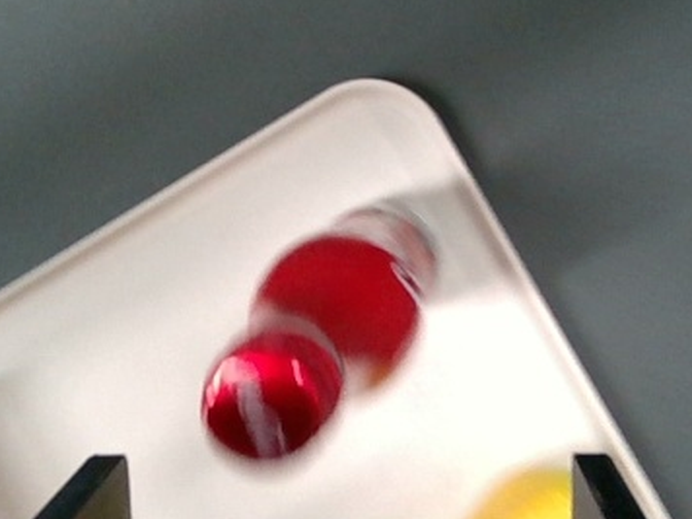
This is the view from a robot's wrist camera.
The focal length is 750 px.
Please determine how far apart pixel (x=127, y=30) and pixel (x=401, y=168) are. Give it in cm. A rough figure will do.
14
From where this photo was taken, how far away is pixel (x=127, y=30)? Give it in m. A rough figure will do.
0.33
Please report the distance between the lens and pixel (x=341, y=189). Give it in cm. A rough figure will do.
33
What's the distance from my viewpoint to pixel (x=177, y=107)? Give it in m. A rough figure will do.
0.34
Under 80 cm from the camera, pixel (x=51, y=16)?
Yes
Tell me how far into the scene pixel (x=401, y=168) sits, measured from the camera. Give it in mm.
324
